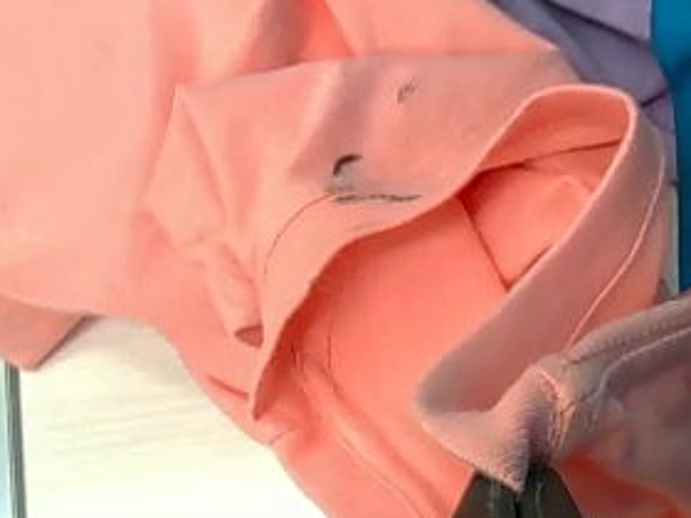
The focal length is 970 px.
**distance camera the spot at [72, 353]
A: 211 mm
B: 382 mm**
B

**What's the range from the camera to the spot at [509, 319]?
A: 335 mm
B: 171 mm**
B

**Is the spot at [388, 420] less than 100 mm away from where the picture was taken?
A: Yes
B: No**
B

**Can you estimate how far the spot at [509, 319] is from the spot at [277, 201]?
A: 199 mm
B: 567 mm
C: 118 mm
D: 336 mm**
C

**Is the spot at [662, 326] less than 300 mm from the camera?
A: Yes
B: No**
A

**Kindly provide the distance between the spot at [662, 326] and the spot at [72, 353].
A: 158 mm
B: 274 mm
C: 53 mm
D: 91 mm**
B

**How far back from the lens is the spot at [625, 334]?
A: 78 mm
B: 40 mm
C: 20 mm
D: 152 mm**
D

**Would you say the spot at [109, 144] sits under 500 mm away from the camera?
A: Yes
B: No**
A

